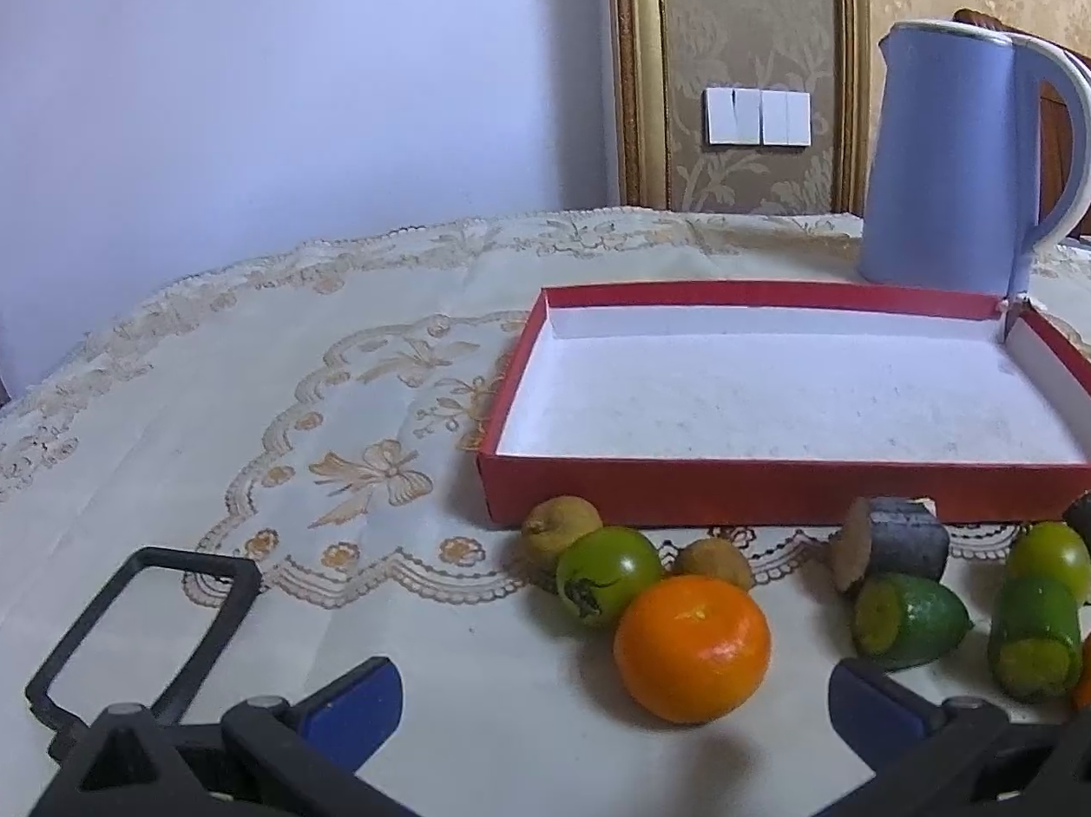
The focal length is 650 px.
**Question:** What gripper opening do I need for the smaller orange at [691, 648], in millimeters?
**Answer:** For the smaller orange at [691, 648], the width is 44 mm.

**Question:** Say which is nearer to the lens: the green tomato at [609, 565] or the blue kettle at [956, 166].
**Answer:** Measured from the camera, the closer of the green tomato at [609, 565] and the blue kettle at [956, 166] is the green tomato.

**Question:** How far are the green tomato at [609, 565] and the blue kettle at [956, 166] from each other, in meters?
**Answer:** A straight line from the green tomato at [609, 565] to the blue kettle at [956, 166] would be 0.413 m long.

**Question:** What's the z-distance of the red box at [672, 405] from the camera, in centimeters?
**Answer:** From the lens, the red box at [672, 405] is about 32.9 cm away.

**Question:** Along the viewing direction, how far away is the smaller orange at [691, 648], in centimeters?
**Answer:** The distance from the camera to the smaller orange at [691, 648] is 17.4 cm.

